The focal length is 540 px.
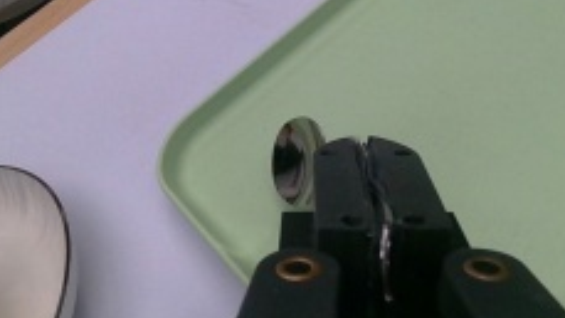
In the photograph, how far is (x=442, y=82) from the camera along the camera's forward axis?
24.6 cm

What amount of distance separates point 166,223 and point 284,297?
19.9 cm

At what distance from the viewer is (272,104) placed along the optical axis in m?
0.277

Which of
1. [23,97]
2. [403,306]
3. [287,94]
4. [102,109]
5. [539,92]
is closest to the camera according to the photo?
[403,306]

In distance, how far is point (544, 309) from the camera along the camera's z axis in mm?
63

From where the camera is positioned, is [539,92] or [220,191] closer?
[539,92]

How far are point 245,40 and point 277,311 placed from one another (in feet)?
0.892

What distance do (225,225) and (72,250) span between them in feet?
0.209

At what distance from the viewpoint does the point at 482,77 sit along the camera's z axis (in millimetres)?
240

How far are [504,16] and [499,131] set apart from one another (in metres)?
0.072

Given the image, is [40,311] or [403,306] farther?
[40,311]

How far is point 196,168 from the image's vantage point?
10.59 inches

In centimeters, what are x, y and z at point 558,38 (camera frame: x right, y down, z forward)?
(12.6, -5.5, 23.7)

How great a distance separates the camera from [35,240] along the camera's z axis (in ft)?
0.880

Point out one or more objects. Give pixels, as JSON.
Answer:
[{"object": "spoon", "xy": [294, 159]}]

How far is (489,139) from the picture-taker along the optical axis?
219 millimetres

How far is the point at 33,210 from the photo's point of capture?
10.59 inches

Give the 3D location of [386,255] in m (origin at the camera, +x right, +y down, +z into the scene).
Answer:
(0.016, 0.015, 0.082)
